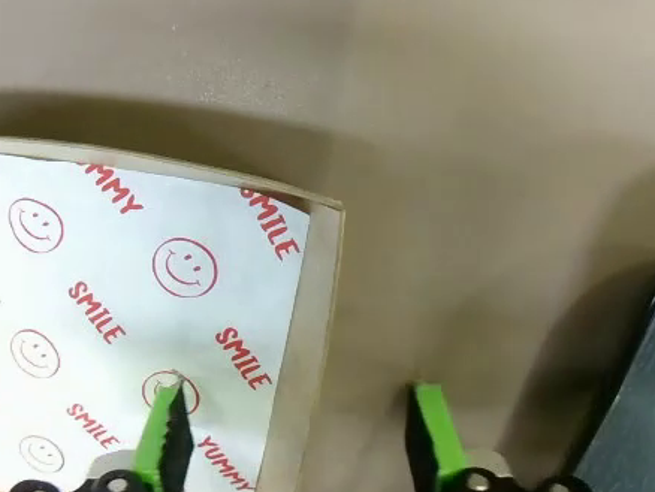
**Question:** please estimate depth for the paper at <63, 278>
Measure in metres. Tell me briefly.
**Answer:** From the lens, the paper at <63, 278> is about 0.140 metres away.

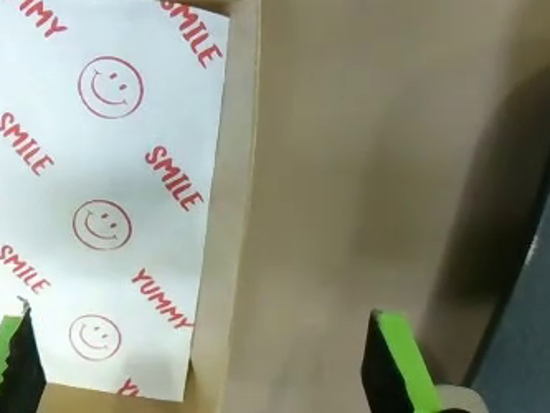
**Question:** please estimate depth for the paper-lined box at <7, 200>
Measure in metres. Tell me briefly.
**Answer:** From the lens, the paper-lined box at <7, 200> is about 0.167 metres away.

